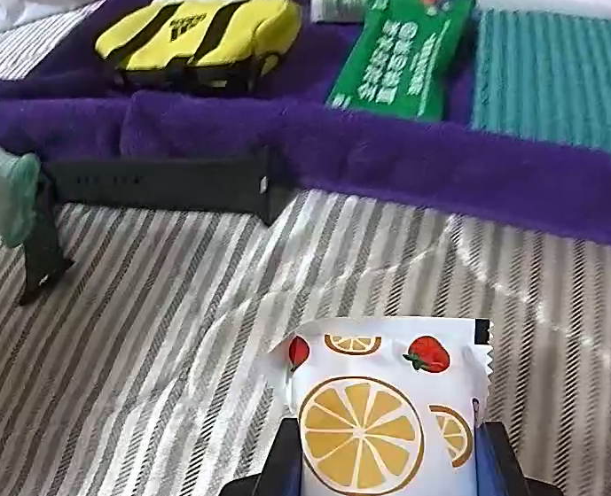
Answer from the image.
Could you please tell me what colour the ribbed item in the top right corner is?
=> The ribbed item in the top right corner is teal.
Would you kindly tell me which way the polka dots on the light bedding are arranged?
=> It has stripes, not polka dots.
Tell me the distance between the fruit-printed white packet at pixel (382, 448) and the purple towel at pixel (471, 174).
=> 4.5 inches.
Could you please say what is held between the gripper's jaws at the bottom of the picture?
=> A white packet printed with fruit.
